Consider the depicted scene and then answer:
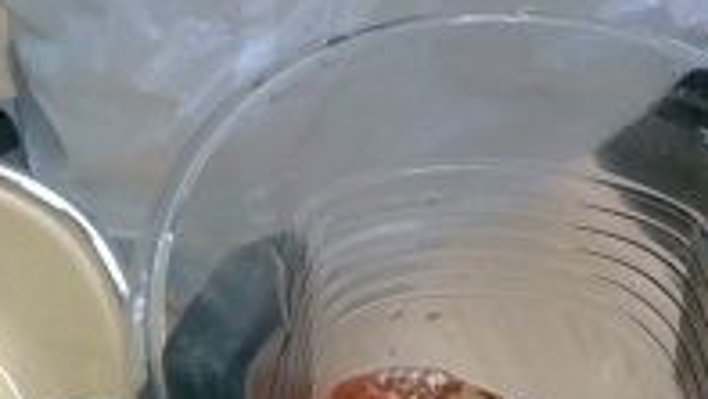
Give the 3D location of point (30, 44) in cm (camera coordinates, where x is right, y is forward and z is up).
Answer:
(-9.4, 24.1, 4.5)

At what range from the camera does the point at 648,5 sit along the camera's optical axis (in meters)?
0.208

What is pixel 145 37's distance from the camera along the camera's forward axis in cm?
20.7

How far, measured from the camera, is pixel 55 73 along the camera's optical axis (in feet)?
0.753

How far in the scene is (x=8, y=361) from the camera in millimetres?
157

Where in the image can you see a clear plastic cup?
[530,350]

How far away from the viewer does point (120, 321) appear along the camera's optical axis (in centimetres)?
14.5

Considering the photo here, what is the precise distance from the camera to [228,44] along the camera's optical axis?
204 millimetres

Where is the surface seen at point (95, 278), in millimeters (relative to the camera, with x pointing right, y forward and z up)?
(-48, 150, -15)

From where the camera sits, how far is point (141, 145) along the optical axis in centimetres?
22.2

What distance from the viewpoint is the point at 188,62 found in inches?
8.14
